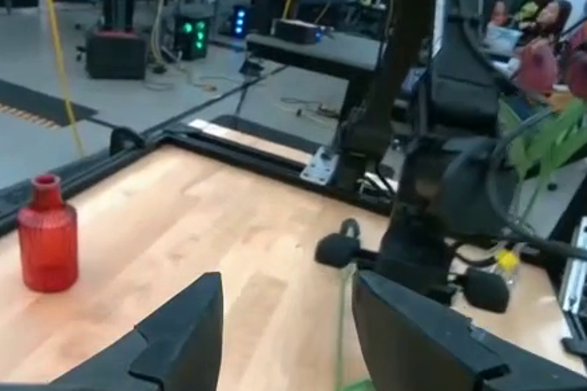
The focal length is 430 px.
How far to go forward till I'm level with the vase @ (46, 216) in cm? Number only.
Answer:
31.8
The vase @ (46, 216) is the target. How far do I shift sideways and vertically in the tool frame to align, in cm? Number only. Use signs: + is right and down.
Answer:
-21.4, 9.1
